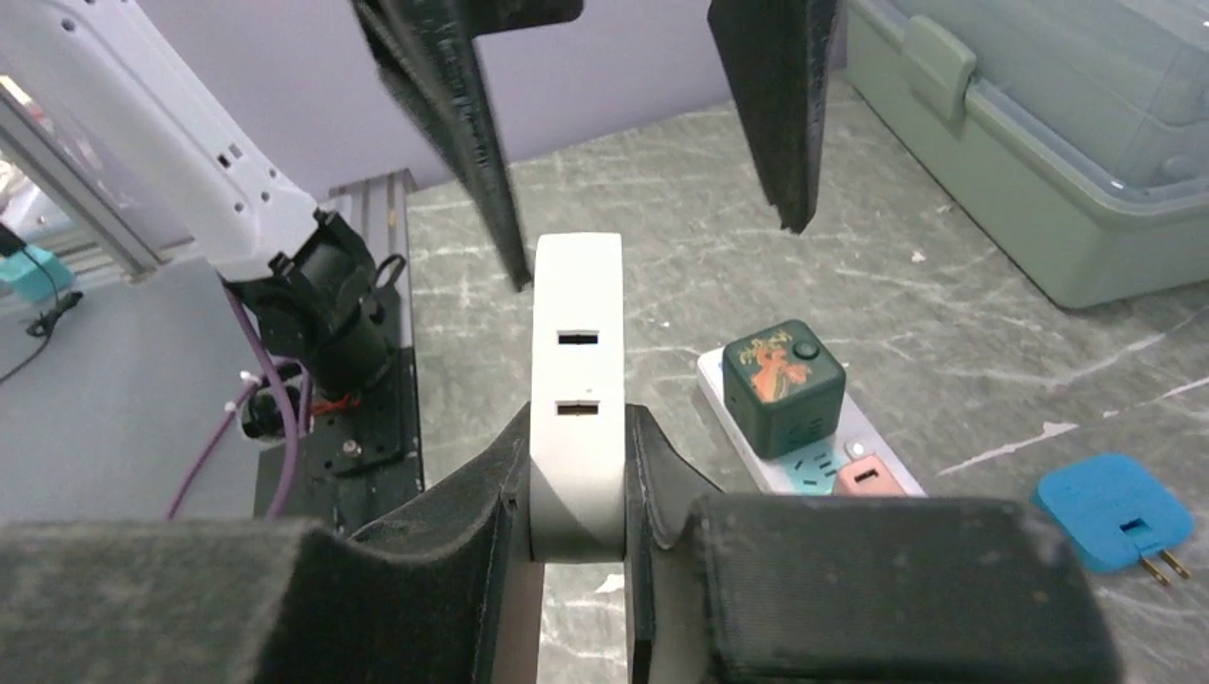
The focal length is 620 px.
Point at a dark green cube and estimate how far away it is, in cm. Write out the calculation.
Position in the image: (783, 374)
Endpoints: (762, 331), (807, 444)
Apparent size = √((807 − 762)² + (444 − 331)²) = 122 px
Actual size ≈ 7.4 cm
Distance from the camera = focal length × actual size ÷ apparent size = 620 × 7.4 ÷ 122 = 37.6 cm
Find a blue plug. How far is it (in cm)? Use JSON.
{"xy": [1122, 519], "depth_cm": 34.4}
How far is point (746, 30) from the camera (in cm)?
15.9
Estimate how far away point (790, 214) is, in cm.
16.1
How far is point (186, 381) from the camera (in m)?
0.56
